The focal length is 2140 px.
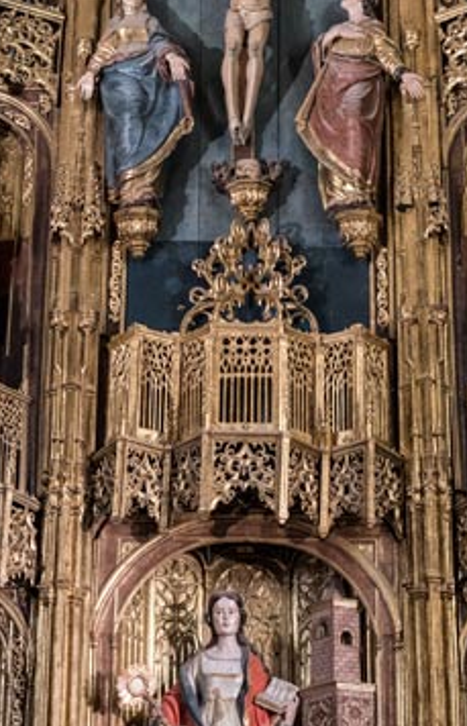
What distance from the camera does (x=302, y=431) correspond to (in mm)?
16862

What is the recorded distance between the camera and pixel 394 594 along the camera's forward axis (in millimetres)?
16773

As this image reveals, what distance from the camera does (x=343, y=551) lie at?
1699 cm

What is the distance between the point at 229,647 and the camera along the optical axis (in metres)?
16.5

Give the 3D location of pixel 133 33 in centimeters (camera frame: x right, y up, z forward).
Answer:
(-87, 288, 1868)

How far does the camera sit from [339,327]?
58.2ft

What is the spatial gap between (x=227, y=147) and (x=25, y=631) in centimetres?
470

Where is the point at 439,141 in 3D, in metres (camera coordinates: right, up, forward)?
(1.79, 1.92, 18.53)

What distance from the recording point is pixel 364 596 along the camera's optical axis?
55.4ft

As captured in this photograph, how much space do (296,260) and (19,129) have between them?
2.88 metres

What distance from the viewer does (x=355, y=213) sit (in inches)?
709

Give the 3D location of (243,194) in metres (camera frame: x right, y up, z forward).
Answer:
(0.09, 1.43, 18.15)

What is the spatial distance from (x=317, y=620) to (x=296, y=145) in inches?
171

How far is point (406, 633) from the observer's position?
54.4 feet

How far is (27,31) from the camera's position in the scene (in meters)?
19.2

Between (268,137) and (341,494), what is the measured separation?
144 inches

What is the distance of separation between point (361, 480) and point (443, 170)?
3.22m

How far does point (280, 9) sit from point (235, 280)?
9.69ft
